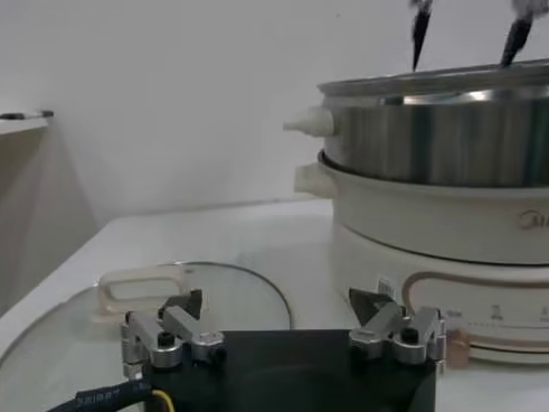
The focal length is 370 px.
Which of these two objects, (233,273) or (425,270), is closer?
(425,270)

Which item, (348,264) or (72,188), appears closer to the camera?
(348,264)

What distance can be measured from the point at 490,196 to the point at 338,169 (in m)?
0.123

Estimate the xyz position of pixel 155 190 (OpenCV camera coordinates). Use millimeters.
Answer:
(-238, -30, 726)

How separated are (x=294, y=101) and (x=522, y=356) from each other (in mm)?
519

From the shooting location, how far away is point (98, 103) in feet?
2.203

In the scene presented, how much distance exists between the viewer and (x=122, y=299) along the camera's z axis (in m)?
0.352

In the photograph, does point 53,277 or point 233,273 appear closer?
point 233,273

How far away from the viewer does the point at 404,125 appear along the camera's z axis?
264mm

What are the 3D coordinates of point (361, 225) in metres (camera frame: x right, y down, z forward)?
(0.076, 0.017, 0.328)

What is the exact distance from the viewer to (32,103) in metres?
0.669

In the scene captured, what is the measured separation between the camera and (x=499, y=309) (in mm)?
269

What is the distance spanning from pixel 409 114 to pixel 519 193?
85 mm

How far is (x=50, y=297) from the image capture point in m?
0.451

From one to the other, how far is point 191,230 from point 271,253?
0.590ft

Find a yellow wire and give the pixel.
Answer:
(168, 401)

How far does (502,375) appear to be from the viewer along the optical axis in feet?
0.937

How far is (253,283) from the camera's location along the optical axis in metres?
0.439
